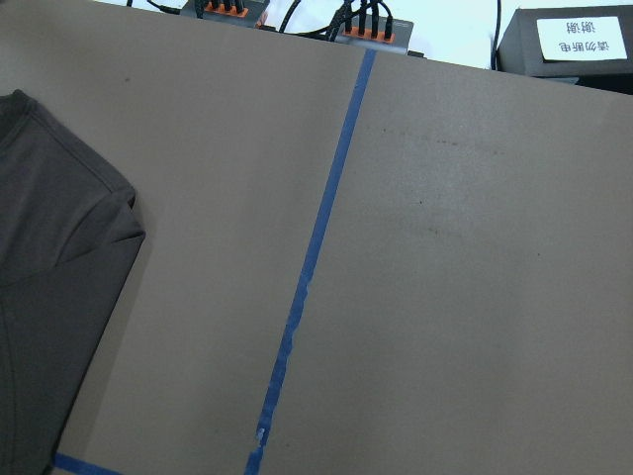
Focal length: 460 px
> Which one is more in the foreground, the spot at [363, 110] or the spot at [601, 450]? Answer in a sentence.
Between the spot at [601, 450] and the spot at [363, 110], the nearer to the camera turns out to be the spot at [601, 450].
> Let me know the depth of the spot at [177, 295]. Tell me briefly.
The camera depth at the spot at [177, 295] is 37.4 cm.
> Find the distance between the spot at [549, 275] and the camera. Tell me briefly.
The depth of the spot at [549, 275] is 35.9 cm.
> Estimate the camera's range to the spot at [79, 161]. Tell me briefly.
The depth of the spot at [79, 161] is 41.1 cm.
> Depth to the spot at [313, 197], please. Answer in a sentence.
The distance between the lens and the spot at [313, 197] is 38.8 cm.
